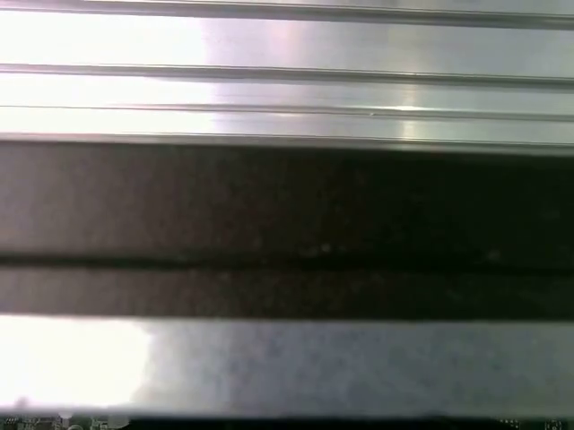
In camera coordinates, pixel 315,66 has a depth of 8.2 in.
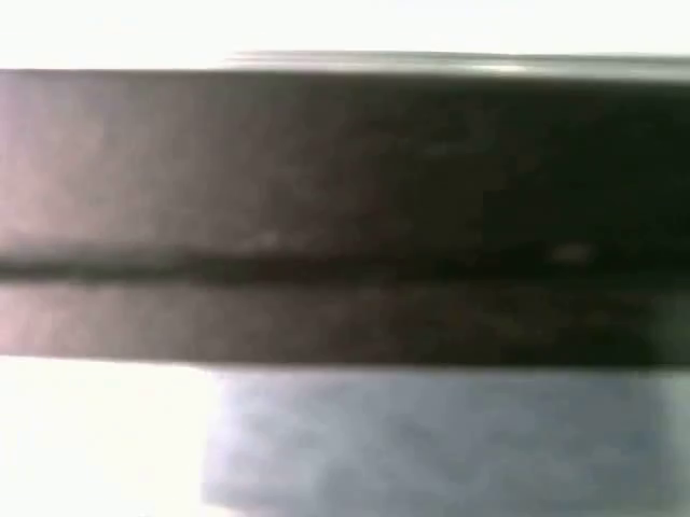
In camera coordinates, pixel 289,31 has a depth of 7.3 in.
